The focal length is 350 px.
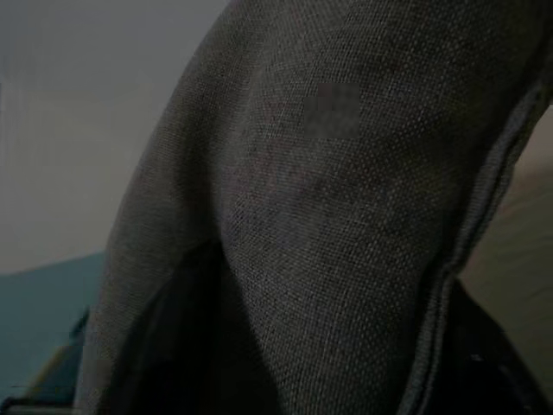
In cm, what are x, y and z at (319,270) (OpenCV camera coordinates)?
(0.9, 1.4, 7.2)

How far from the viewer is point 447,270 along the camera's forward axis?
71 mm

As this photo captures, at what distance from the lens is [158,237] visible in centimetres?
11.3

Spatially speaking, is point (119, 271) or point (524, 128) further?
point (119, 271)

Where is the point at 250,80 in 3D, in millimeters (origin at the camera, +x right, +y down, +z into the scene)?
(-8, -37, 106)

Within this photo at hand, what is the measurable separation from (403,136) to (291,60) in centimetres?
3.7

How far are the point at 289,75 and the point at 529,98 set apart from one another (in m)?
0.052

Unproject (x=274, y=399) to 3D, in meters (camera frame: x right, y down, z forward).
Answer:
(0.000, 0.042, 0.074)

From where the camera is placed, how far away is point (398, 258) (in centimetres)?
6.8

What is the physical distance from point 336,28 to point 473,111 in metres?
0.036

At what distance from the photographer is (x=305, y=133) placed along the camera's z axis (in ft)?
0.264

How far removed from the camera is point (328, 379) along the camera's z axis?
68 mm

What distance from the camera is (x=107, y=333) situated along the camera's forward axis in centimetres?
10.9

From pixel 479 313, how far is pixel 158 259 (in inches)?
3.53

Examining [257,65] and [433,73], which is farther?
[257,65]

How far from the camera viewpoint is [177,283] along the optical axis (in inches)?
3.34

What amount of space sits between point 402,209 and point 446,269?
1.6 centimetres

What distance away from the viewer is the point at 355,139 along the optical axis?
0.239 ft

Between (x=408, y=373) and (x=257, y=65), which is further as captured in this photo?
(x=257, y=65)

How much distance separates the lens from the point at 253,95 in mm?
102

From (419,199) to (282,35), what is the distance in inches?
2.33
